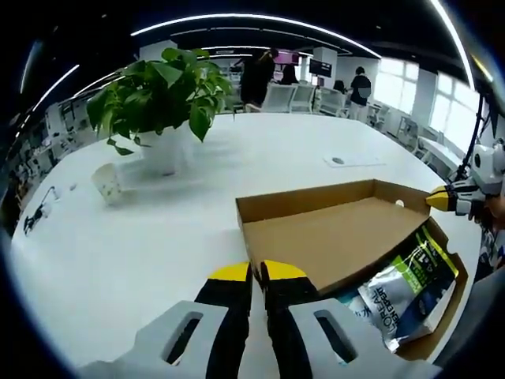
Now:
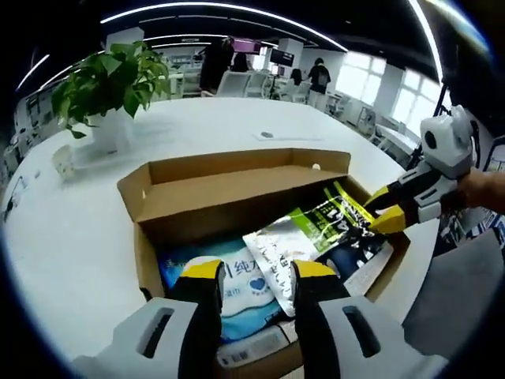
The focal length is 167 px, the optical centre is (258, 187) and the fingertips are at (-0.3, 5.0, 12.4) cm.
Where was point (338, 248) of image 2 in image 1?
[426, 289]
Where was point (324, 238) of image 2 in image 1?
[418, 281]
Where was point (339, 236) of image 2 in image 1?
[427, 278]
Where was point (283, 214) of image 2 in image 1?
[388, 262]
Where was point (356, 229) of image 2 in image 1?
[437, 269]
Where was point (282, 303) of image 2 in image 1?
[387, 341]
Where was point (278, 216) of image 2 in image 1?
[384, 265]
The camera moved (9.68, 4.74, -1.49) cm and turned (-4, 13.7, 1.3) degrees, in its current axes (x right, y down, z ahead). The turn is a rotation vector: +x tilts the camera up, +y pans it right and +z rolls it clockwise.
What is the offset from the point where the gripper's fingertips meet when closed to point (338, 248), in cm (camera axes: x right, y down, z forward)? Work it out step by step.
Match in image 1: (426, 289)
Lens distortion: too large to triangulate
Depth by eye ≈ 16.4 cm
Right of the camera ≈ 9.1 cm
Down from the camera ≈ 6.8 cm
Offset = (right, down, depth) - fingertips = (9.1, 6.8, 16.4) - (-0.3, 5.0, 12.4) = (9.4, 1.8, 4.0) cm
If I closed now, would that point be between the fingertips? no
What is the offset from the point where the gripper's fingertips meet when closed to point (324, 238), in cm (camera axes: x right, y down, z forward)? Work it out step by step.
Match in image 1: (418, 281)
Lens distortion: too large to triangulate
Depth by eye ≈ 17.5 cm
Right of the camera ≈ 7.6 cm
Down from the camera ≈ 5.8 cm
Offset = (right, down, depth) - fingertips = (7.6, 5.8, 17.5) - (-0.3, 5.0, 12.4) = (7.9, 0.8, 5.1) cm
If I closed now, would that point be between the fingertips? no
